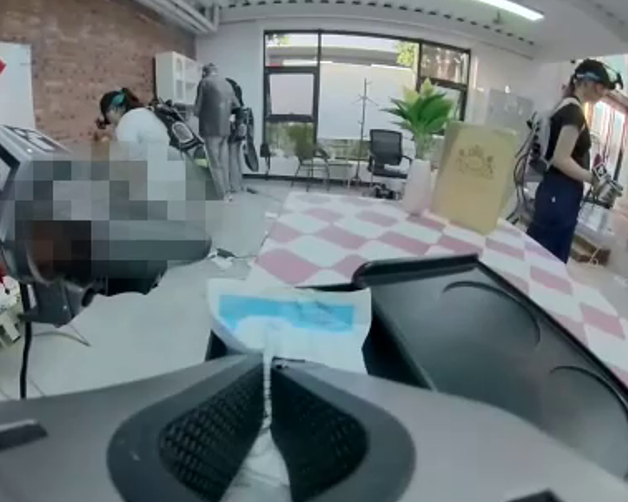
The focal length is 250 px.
The estimated depth of point [169, 366] from the camera is 109.0 centimeters.
Comparing how far point [469, 322] and point [256, 206] are from the camera, the nearer is point [469, 322].
The camera's distance to point [115, 338] comes out to 111.8 centimeters.
